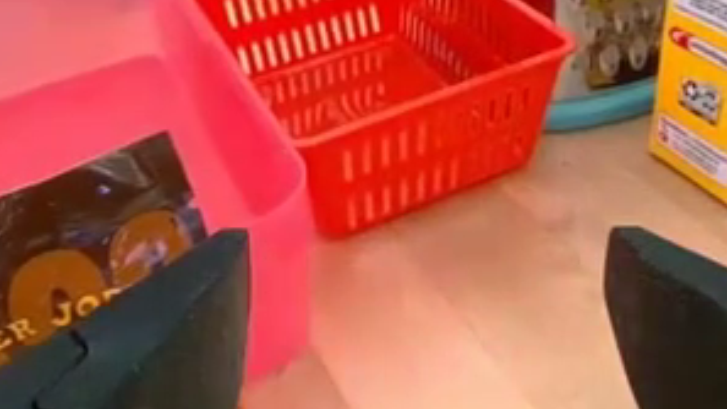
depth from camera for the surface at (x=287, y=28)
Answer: about 37.4 centimeters
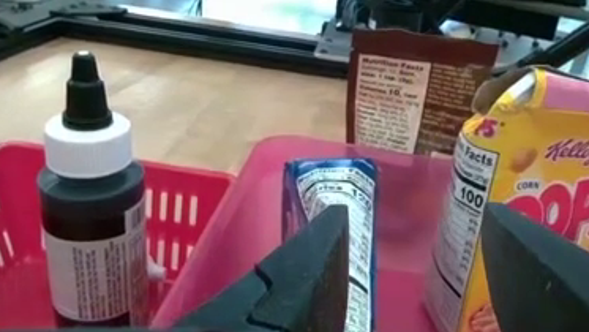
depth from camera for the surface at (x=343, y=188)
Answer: about 18.9 centimeters
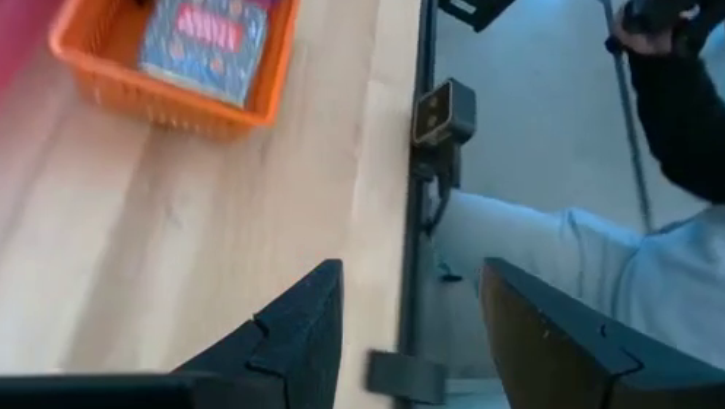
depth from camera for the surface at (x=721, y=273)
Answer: about 58.3 centimeters
